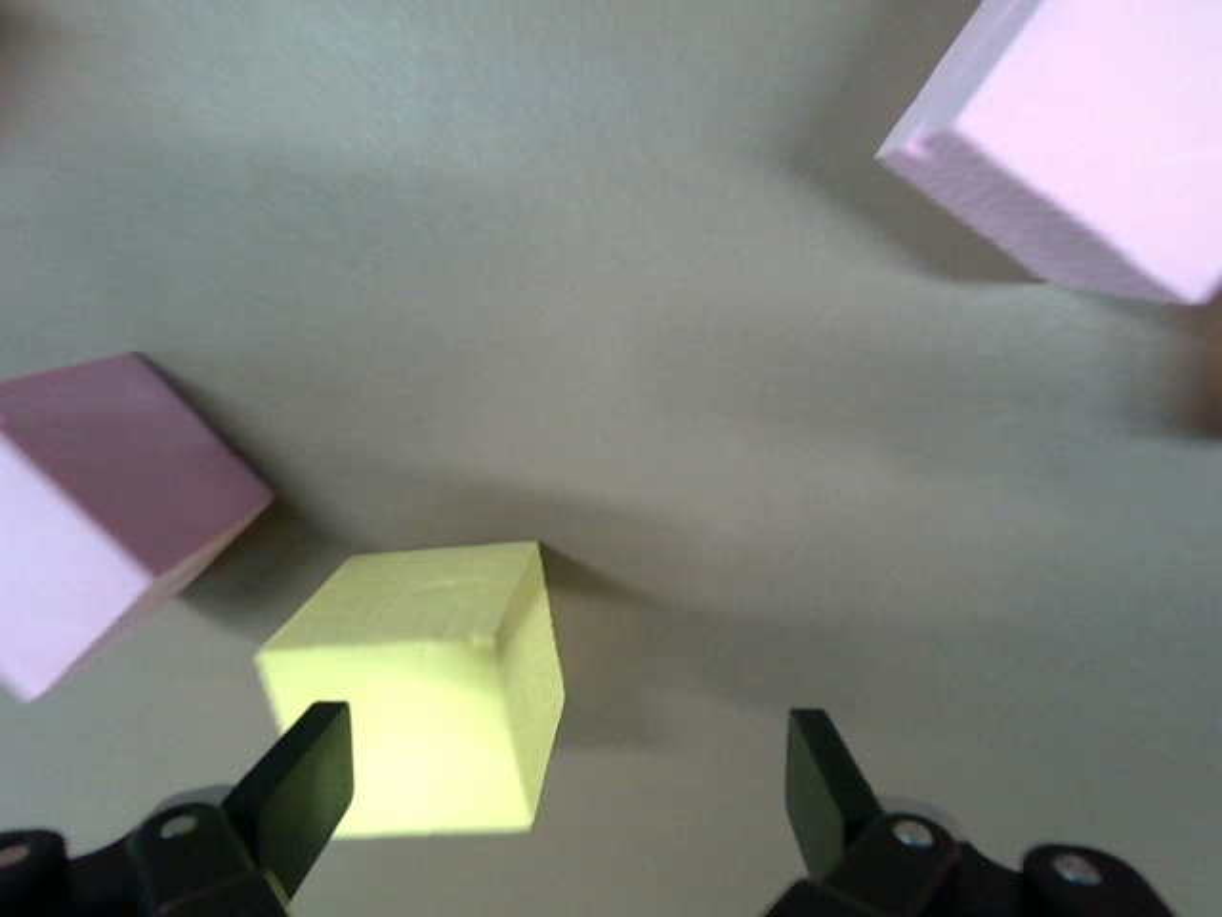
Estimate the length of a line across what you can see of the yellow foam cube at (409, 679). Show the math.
Real span ≈ 8.3 cm
Edges: (400, 552), (422, 834)
Span in pixels = √((422 − 400)² + (834 − 552)²) = 283 px
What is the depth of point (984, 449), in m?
0.213
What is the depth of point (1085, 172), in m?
0.136
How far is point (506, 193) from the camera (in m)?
0.204
